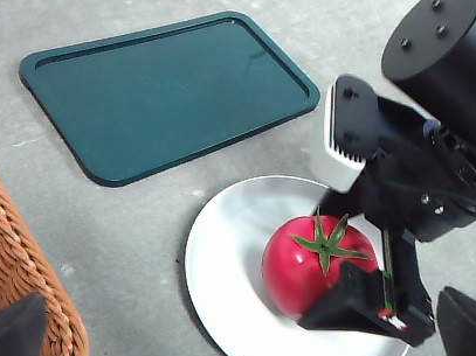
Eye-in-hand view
the dark green tray at pixel x=167, y=90 lateral offset = Left by 8 cm
tool tip to the dark green tray at pixel x=167, y=90 along axis = 42 cm
